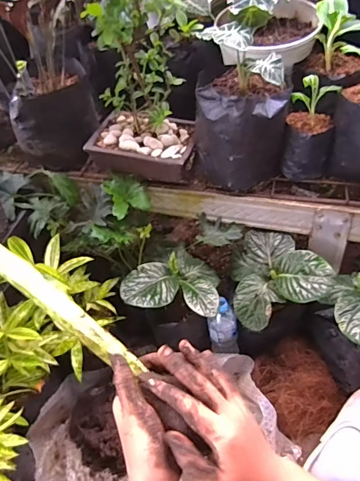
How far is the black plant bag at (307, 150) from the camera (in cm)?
83.0
